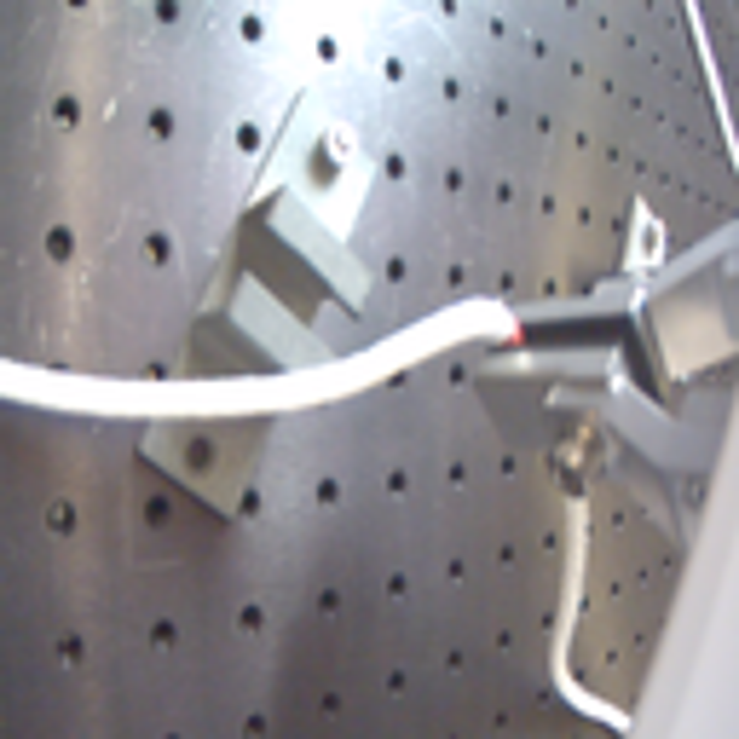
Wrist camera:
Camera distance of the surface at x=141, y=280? Roughly 140 millimetres.
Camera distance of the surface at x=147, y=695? Roughly 140 millimetres.
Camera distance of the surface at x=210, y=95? Roughly 150 millimetres.
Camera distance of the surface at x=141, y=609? Roughly 140 millimetres.
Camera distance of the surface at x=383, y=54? Roughly 182 millimetres.
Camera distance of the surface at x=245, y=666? Roughly 156 millimetres.
